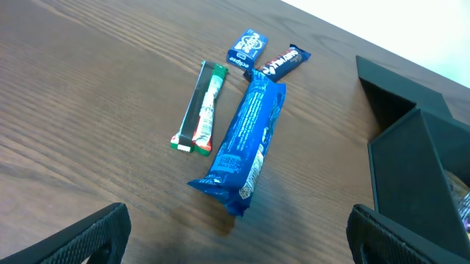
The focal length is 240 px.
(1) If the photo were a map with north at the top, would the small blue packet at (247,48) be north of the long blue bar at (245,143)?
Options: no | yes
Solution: yes
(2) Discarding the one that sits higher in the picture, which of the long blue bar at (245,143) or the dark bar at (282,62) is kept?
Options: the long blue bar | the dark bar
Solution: the long blue bar
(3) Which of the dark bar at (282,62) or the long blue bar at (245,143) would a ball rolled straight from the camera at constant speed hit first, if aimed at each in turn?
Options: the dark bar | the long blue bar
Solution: the long blue bar
